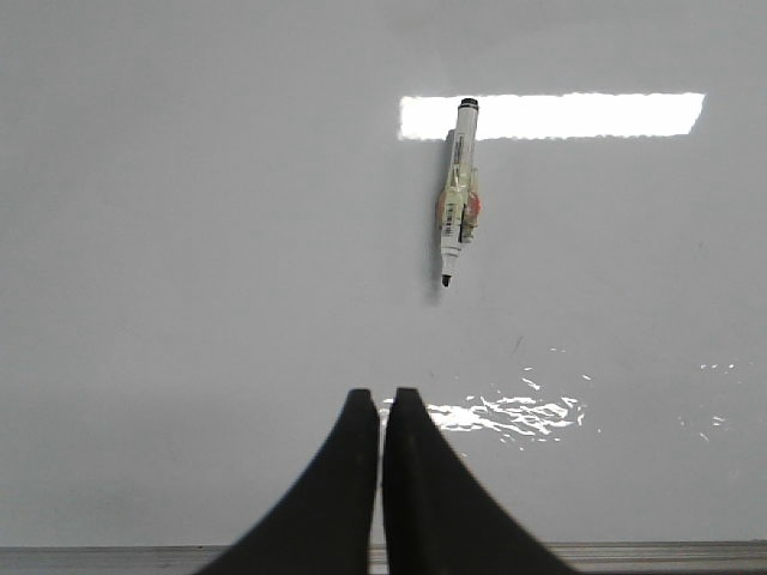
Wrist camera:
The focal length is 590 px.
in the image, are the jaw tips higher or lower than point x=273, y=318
lower
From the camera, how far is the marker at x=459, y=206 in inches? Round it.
approx. 16 in
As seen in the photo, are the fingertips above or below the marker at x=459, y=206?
below
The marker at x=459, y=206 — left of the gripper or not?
no
